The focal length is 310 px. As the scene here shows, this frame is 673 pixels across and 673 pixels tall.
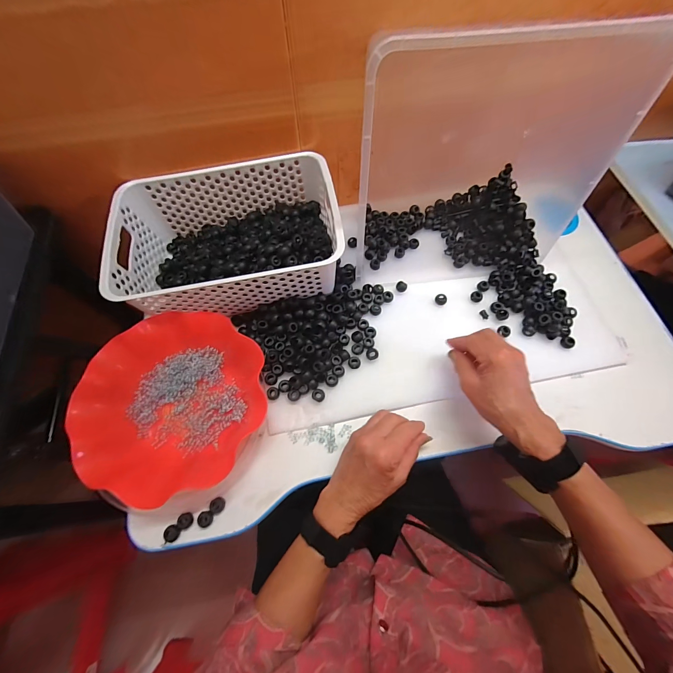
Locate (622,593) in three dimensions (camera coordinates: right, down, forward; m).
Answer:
(0.252, 0.227, 0.274)

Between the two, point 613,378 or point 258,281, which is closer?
point 258,281

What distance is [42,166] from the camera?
42.0cm

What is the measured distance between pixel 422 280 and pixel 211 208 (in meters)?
0.367

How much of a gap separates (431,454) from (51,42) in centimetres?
71.2

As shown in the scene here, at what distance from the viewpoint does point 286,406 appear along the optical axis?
43.0 cm

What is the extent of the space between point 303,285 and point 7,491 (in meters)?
0.892

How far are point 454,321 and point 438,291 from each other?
56 millimetres

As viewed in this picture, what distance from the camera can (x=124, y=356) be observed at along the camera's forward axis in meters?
0.421

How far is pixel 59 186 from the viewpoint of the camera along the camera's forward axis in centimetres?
43.8

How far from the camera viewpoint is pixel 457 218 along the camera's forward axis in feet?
1.757

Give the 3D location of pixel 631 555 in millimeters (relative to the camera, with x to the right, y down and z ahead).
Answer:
(255, 189, 268)

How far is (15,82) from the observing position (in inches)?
15.00

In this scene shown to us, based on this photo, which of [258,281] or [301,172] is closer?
[258,281]

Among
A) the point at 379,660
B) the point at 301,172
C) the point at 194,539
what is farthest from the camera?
the point at 301,172

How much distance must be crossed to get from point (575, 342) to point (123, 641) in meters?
1.299

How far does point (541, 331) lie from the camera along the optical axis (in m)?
0.457

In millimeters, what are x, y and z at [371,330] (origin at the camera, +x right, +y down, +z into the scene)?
(52, -9, 459)

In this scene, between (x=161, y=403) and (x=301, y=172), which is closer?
(x=161, y=403)

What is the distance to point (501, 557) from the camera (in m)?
0.488

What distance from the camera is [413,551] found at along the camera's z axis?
1.436 ft

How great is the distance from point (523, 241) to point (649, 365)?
0.253 metres

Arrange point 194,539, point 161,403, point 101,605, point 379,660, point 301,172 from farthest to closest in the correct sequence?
point 101,605, point 301,172, point 161,403, point 194,539, point 379,660
